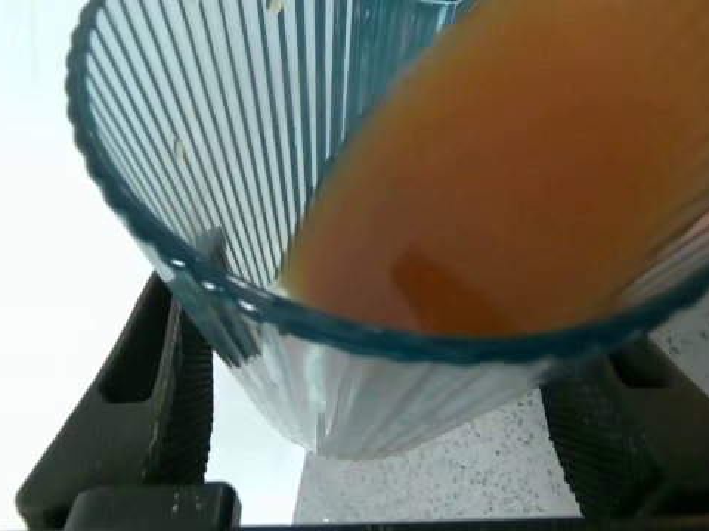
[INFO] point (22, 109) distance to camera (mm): 297
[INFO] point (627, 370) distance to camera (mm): 86
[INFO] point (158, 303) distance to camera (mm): 93
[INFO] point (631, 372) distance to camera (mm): 85
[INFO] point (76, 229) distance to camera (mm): 330
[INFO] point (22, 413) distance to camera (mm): 351
